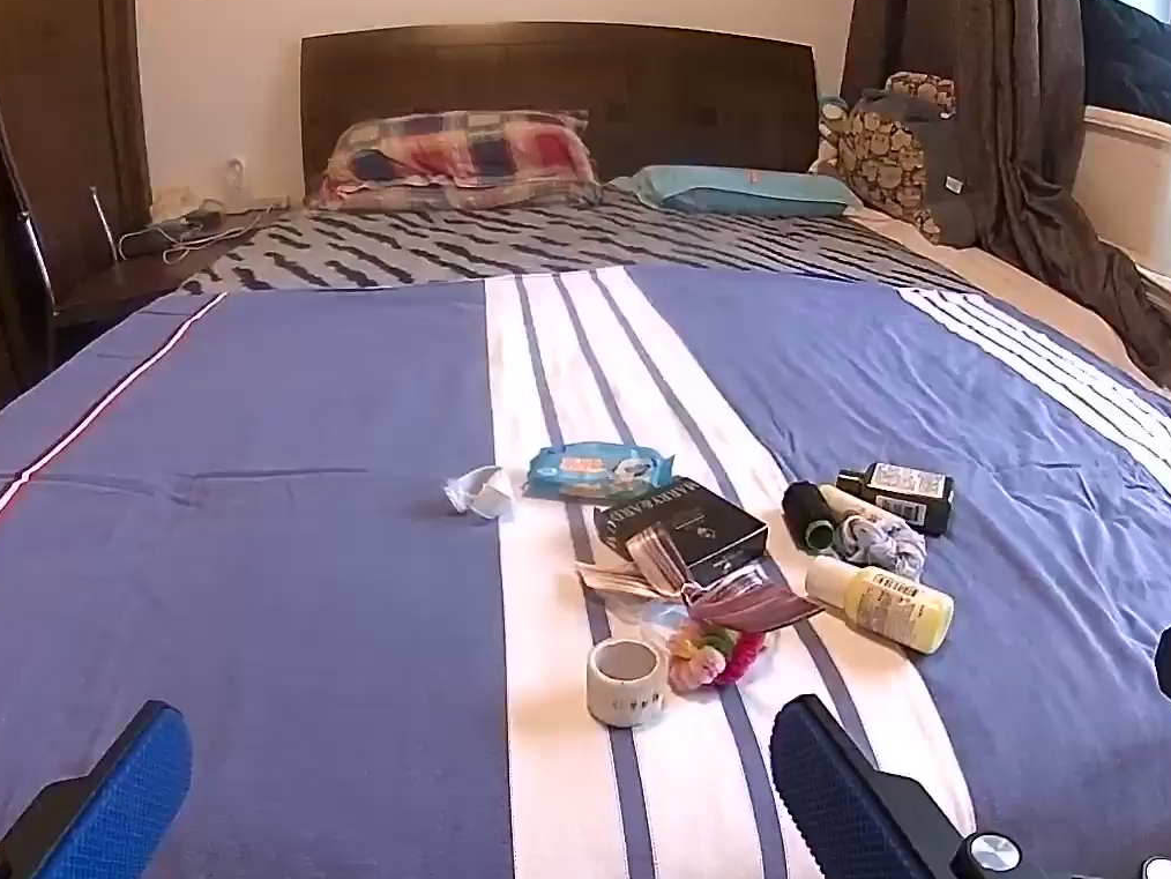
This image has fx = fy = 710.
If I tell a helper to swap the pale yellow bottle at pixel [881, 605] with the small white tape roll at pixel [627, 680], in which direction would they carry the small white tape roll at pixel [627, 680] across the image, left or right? right
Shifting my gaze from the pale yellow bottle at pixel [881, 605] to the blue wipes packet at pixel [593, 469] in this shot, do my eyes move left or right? left
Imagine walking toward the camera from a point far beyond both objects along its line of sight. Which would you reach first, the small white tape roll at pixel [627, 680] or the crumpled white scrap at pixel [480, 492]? the crumpled white scrap
